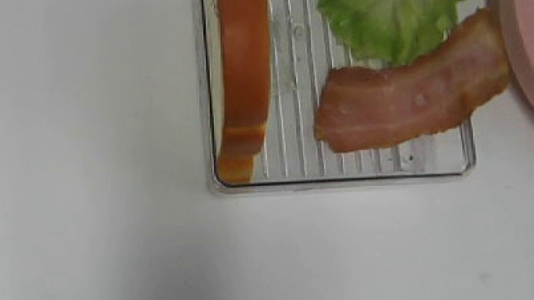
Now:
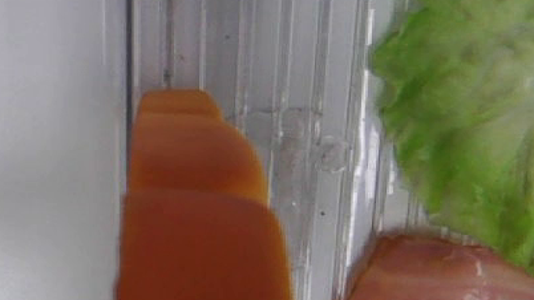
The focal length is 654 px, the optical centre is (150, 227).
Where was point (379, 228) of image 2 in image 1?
[330, 66]
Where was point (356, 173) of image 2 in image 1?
[312, 39]
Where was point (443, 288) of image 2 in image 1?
[371, 91]
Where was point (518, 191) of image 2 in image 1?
[395, 33]
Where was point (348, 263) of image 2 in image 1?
[318, 86]
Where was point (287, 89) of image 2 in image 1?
[270, 2]
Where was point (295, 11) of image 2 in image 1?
out of view
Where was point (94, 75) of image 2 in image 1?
out of view
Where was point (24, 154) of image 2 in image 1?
[143, 37]
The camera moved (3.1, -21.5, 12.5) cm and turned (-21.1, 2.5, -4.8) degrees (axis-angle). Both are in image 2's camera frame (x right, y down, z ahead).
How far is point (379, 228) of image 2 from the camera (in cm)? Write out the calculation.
Match in image 1: (330, 66)
Lens distortion: small
With the camera's turn undone = (330, 66) rotated by (21.1, -2.5, 4.8) degrees = (354, -206)
Parallax in y = -206 − 228 = -434 px
Pixels from centre = -206 − 227 = -433 px
Depth = (focal length × move down − pixels from centre × move ahead) ÷ parallax = (654 × (-21.5) − (-433) × 12.5) ÷ (-434) = (-14061 − (-5412.5)) ÷ (-434) = -8648.5 ÷ (-434) = 19.9 cm
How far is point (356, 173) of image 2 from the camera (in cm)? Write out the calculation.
Match in image 1: (312, 39)
Lens distortion: small
With the camera's turn undone = (312, 39) rotated by (21.1, -2.5, 4.8) degrees = (340, -246)
Parallax in y = -246 − 173 = -419 px
Pixels from centre = -246 − 227 = -473 px
Depth = (focal length × move down − pixels from centre × move ahead) ÷ parallax = (654 × (-21.5) − (-473) × 12.5) ÷ (-419) = (-14061 − (-5912.5)) ÷ (-419) = -8148.5 ÷ (-419) = 19.4 cm
